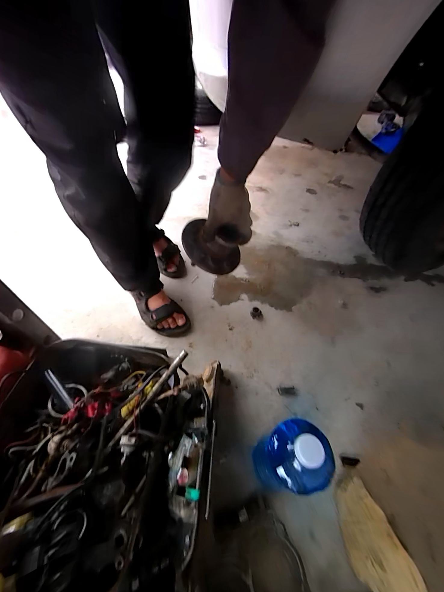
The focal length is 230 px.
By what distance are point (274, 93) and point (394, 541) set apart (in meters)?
0.677

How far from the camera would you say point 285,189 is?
133.5 centimetres

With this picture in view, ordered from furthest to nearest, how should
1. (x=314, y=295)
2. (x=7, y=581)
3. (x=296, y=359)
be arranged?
1. (x=314, y=295)
2. (x=296, y=359)
3. (x=7, y=581)

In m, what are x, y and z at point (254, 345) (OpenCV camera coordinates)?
(0.097, 0.150, 0.710)

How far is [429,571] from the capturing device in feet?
1.151

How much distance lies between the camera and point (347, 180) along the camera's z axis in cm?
145.4

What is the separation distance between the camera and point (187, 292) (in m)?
0.813

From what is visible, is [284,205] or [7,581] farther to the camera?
[284,205]

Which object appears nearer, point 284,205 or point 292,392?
point 292,392

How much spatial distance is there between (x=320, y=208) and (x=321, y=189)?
24.2 cm

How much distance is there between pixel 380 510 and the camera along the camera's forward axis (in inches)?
14.55

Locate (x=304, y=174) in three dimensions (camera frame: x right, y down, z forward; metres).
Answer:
(0.523, -0.771, 1.479)

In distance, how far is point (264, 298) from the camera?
2.681ft

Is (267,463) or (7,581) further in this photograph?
(267,463)

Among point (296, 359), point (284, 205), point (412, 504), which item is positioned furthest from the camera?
point (284, 205)

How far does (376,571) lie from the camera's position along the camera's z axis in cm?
38.7

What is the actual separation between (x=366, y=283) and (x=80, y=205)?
0.914 metres

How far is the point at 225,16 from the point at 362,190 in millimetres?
1178

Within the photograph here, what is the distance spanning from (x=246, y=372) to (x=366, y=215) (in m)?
0.553

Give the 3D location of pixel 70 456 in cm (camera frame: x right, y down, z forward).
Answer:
(-24.6, 26.0, 37.8)

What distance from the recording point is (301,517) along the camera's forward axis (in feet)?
1.574

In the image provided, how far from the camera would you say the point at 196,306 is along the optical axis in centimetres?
78.0

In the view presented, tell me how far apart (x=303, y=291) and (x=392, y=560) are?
2.155 ft
